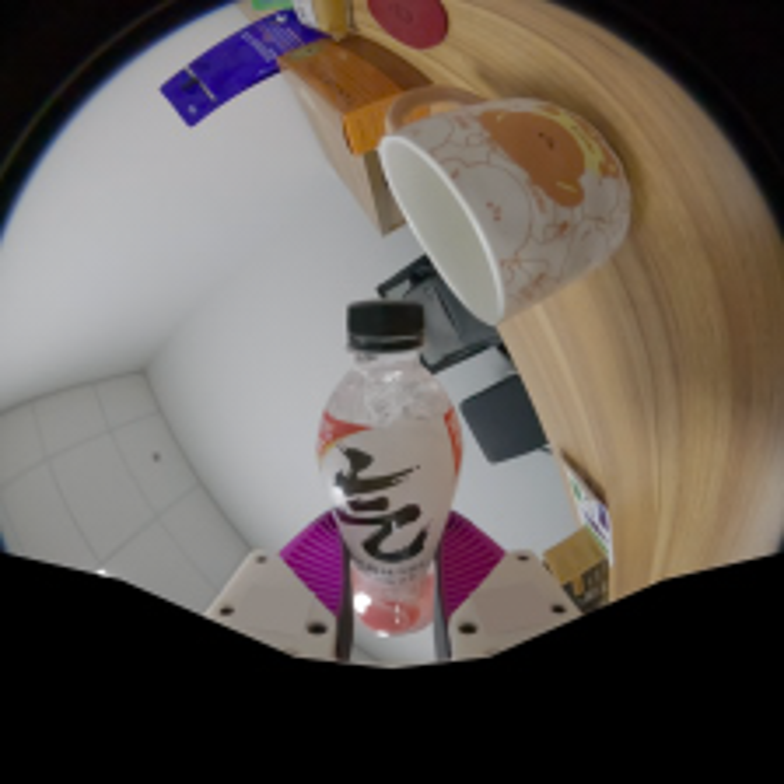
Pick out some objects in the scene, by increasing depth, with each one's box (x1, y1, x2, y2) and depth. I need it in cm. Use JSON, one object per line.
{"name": "white ceramic mug", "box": [378, 84, 630, 326], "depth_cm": 6.9}
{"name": "brown cardboard box", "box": [542, 528, 609, 612], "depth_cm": 38.2}
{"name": "black office chair", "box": [378, 256, 546, 462], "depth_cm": 130.4}

